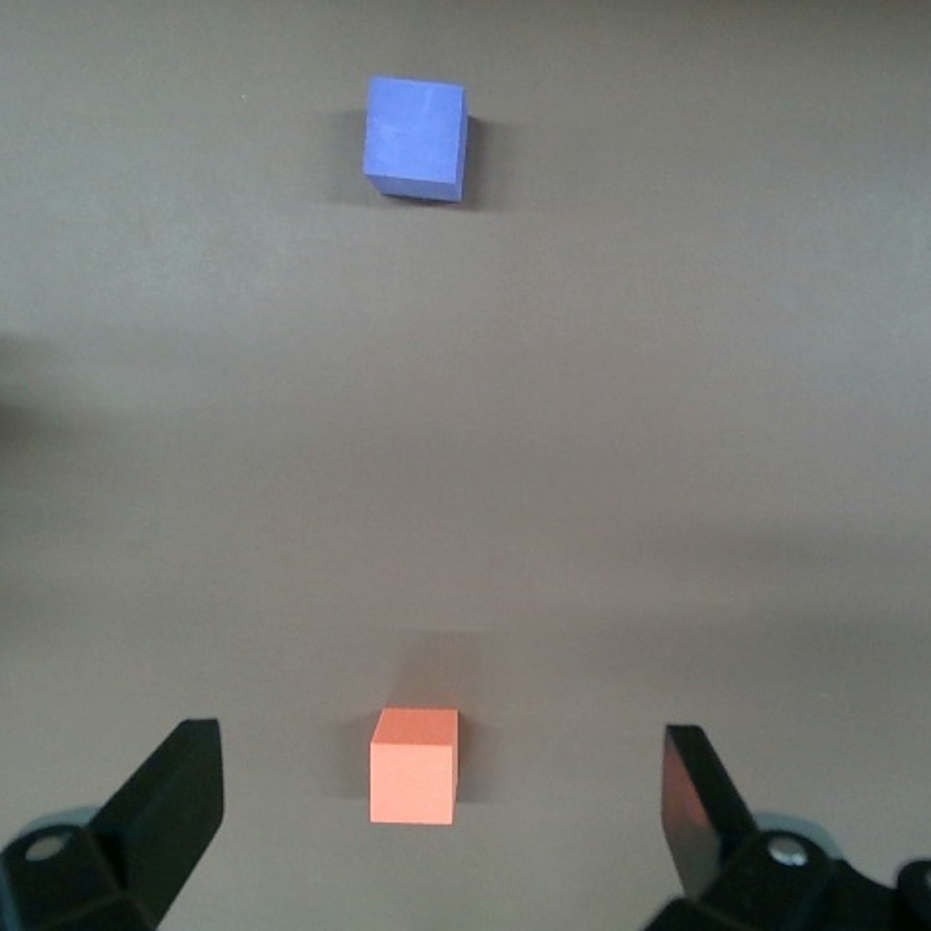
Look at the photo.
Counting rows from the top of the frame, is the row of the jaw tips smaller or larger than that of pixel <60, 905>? smaller
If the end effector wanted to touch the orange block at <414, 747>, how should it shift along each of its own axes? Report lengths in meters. 0.047 m left / 0.183 m down / 0.355 m forward
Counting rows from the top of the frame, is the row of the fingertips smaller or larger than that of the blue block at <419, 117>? larger
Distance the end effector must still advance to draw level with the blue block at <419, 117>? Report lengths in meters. approximately 0.341 m
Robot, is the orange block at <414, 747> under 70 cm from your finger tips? yes
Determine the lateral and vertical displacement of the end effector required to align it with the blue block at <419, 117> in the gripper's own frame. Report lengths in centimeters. 3.6 cm left / 24.5 cm up
